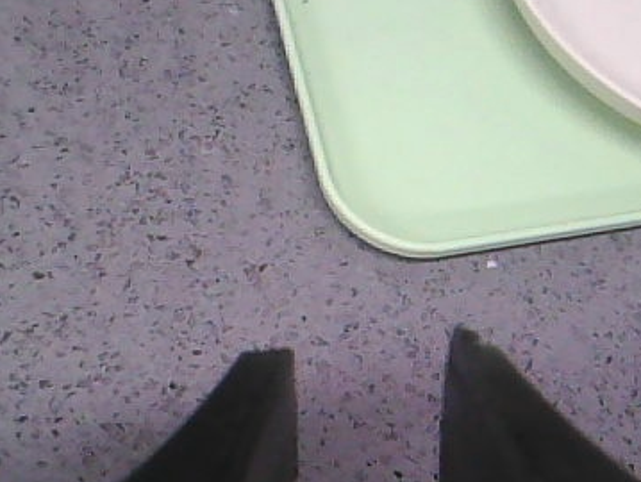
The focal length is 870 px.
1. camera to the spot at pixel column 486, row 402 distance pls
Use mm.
It's 98 mm away.
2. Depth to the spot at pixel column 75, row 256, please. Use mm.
277 mm from the camera.
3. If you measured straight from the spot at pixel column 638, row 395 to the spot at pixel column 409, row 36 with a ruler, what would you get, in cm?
That's roughly 15.5 cm.
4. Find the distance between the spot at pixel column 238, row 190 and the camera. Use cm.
It's roughly 29.5 cm from the lens.
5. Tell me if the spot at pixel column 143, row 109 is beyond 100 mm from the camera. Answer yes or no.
Yes.
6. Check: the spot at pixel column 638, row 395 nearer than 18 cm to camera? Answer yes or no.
No.
